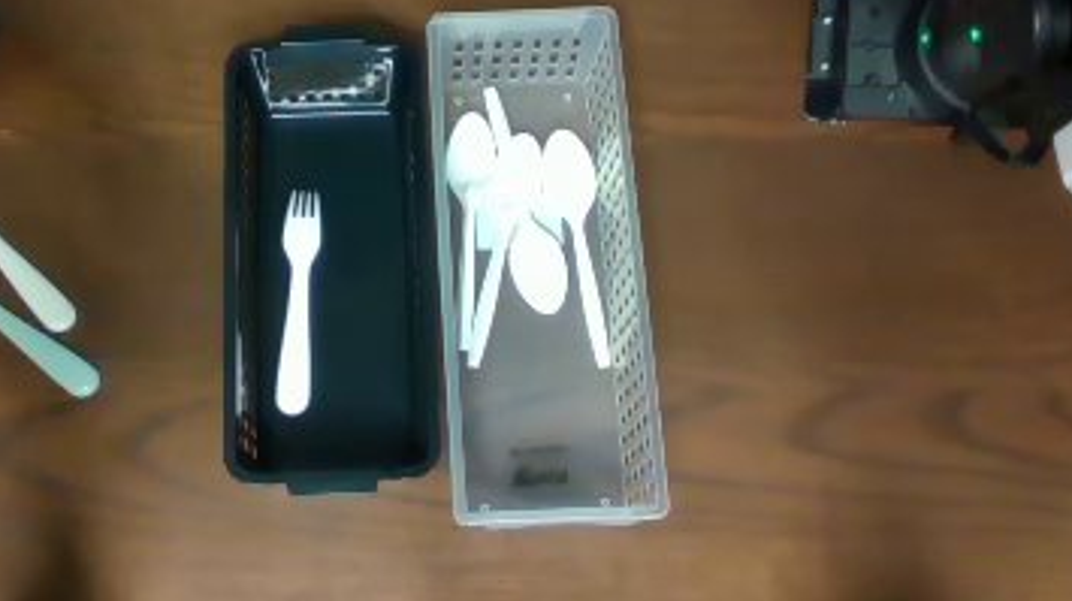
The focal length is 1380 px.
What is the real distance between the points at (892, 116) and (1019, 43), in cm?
16.5
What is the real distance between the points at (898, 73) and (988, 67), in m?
0.142
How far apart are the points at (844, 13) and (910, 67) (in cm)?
4.1
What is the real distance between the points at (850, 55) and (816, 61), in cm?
2.3
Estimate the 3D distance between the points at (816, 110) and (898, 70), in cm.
4.3
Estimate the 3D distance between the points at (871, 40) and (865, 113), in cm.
3.3
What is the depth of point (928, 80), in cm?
58.9
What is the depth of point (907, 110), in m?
0.620
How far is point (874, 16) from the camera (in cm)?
62.0
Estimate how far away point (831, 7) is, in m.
0.641
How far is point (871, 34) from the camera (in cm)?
62.0
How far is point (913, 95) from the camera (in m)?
0.620
